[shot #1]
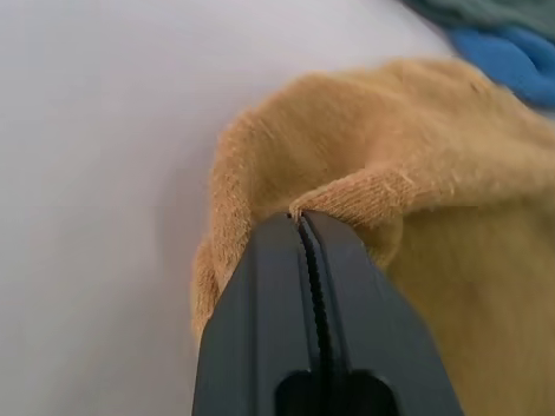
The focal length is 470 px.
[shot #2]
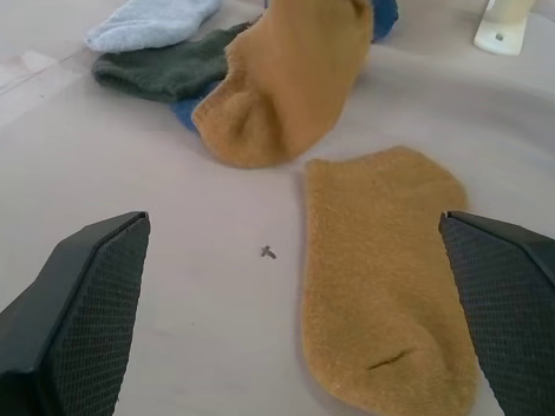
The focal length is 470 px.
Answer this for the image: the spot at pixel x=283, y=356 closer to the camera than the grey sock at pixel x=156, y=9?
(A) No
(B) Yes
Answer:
(B)
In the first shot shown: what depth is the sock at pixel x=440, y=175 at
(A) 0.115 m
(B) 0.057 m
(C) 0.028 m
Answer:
(A)
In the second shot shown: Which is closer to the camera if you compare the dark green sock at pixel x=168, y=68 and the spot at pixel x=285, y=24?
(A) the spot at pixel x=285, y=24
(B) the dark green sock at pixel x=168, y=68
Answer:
(A)
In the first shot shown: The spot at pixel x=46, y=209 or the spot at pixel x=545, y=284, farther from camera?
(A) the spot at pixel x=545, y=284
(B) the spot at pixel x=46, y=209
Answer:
(A)
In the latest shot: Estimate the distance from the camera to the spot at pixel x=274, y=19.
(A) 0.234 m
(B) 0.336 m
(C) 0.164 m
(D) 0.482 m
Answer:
(A)
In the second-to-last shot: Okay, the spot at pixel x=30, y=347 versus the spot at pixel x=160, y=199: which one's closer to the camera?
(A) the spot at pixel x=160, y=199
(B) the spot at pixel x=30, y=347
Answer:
(B)
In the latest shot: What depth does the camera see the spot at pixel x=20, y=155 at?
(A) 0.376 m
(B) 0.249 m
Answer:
(B)
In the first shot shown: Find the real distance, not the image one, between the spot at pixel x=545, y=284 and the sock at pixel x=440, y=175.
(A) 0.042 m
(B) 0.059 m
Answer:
(B)
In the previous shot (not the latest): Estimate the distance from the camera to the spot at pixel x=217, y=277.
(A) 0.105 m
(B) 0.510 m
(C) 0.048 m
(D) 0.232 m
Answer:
(A)
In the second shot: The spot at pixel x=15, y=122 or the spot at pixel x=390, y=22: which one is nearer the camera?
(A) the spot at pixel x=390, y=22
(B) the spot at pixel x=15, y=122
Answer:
(B)
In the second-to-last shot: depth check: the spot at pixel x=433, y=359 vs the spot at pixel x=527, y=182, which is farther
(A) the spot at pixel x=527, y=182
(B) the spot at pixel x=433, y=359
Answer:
(A)
